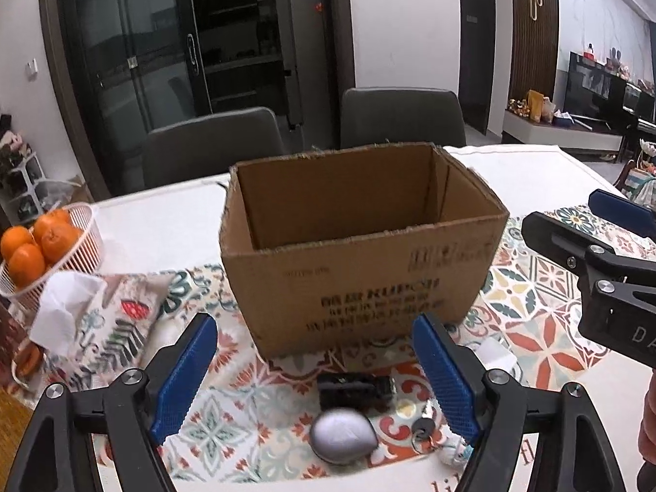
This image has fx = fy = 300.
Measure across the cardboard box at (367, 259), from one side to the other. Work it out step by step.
Real size ≈ 20.0 cm
Edge pixels: (351, 149), (380, 338)
Apparent size = √((380 - 351)² + (338 - 149)²) = 191 px
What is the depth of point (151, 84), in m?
1.215
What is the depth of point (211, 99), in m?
2.899
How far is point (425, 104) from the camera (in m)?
0.762
